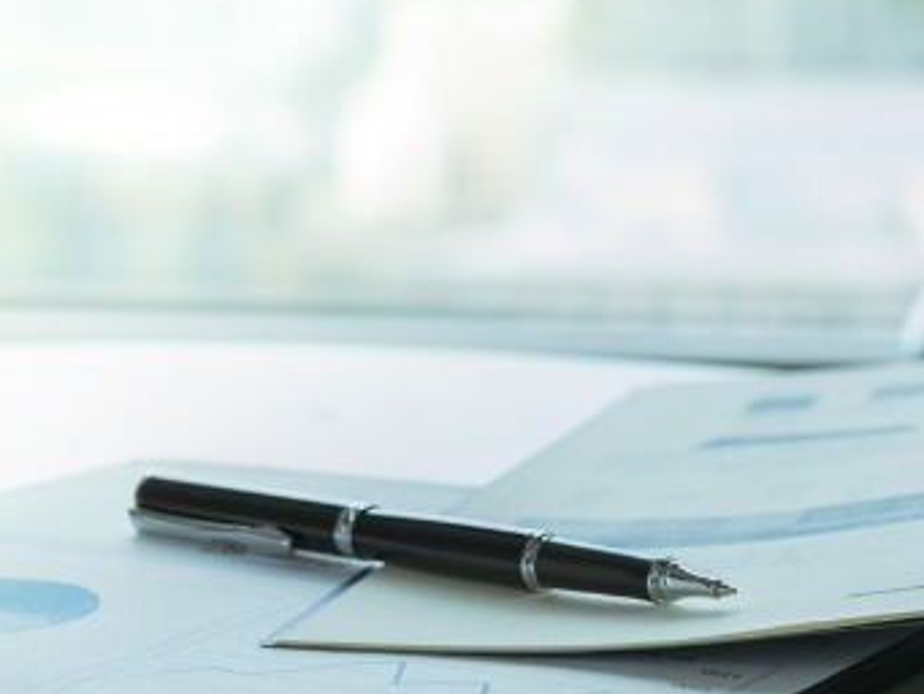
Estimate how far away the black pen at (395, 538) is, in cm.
49.3
